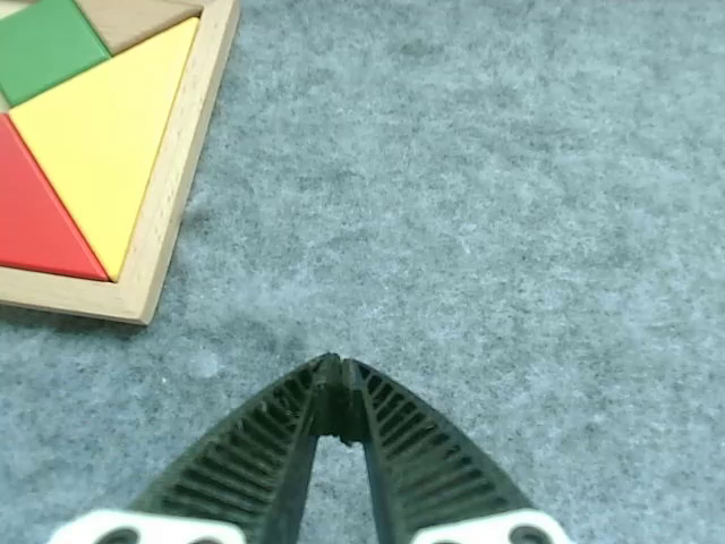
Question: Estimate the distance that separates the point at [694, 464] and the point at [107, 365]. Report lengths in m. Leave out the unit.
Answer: 0.172

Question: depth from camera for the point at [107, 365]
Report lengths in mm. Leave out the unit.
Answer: 148

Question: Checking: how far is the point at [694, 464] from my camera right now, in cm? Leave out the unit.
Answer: 14.7

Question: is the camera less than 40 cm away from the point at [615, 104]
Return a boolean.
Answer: true

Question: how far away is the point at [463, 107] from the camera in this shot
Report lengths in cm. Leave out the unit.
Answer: 18.0

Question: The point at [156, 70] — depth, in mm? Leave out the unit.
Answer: 169

